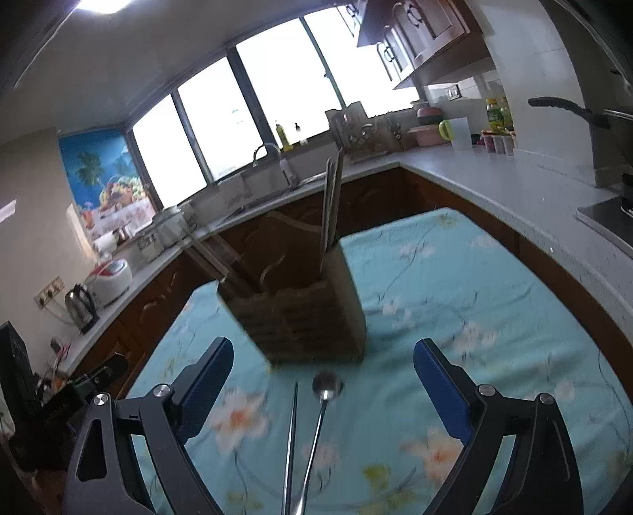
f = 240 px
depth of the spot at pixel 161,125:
161.3 cm
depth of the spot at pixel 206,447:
22.0 cm
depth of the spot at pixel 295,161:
163.5 cm
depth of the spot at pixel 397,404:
20.9 cm
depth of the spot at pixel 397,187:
115.9 cm
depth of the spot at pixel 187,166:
182.6 cm
